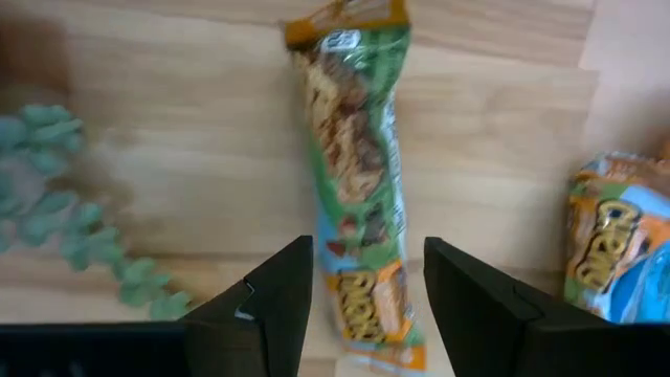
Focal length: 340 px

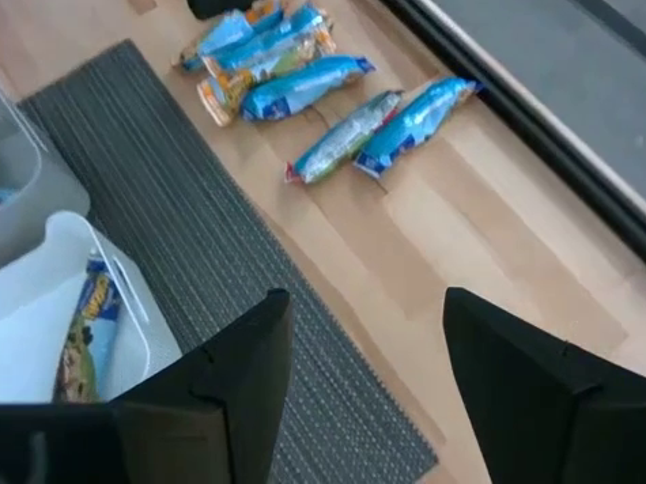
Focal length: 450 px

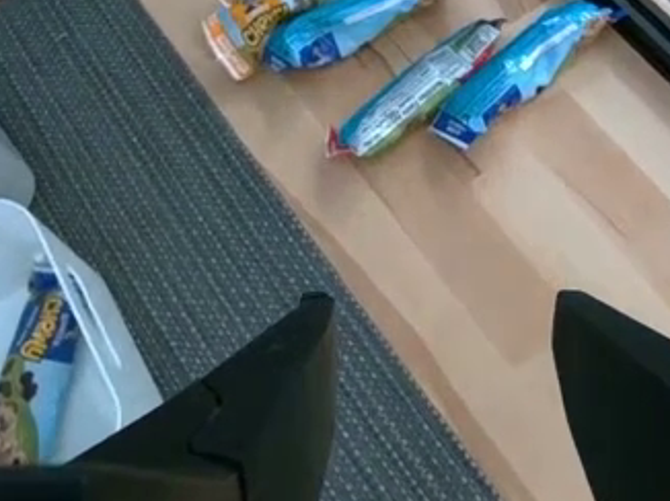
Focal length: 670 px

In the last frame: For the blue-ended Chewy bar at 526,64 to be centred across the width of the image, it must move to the left.
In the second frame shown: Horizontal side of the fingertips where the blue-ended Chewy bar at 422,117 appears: right
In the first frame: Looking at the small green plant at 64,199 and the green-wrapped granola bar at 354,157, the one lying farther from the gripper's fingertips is the small green plant.
